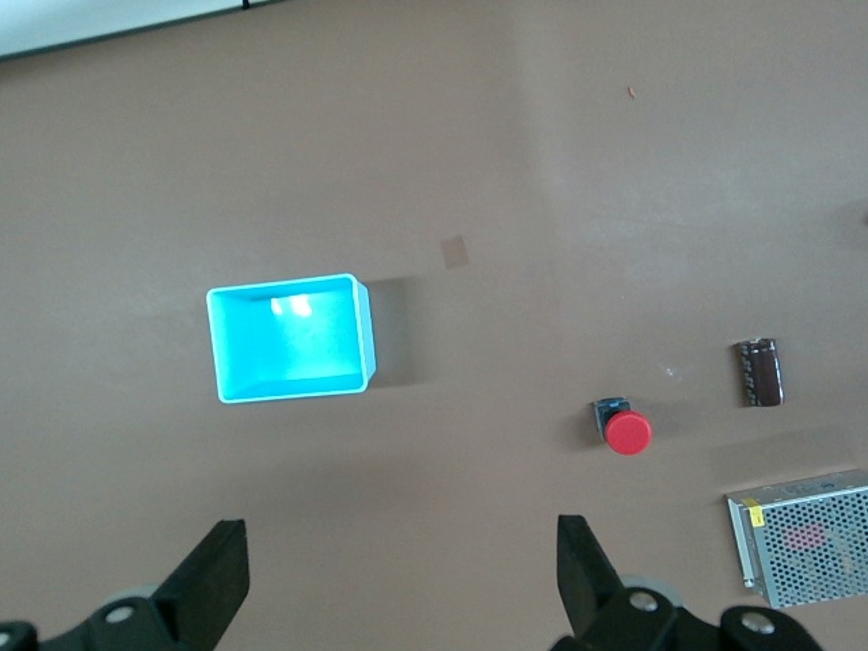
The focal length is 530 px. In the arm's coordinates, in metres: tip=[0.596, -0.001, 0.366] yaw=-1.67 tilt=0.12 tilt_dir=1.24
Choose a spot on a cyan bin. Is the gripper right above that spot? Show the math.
Cyan bin: at (290, 341)
Spot straight below the gripper: (470, 369)
Offset right in the picture ~ -0.189 m
Offset up in the picture ~ 0.031 m
Picture right, in the arm's axes = (cos(yaw), sin(yaw)) = (cos(-1.67), sin(-1.67)) = (-0.099, -0.995)
Picture up, in the arm's axes = (-sin(yaw), cos(yaw)) = (0.995, -0.099)
Move = offset right * picture right + offset up * picture up = -0.189 * (-0.099, -0.995) + 0.031 * (0.995, -0.099) = (0.050, 0.185) m
New position = tip + move = (0.596, -0.001) + (0.050, 0.185) = (0.646, 0.184) m
Distance to move = sqrt(0.050**2 + 0.185**2) = 0.192 m
Lined up (within 0.02 m)? 0.192 >= 0.02, so no
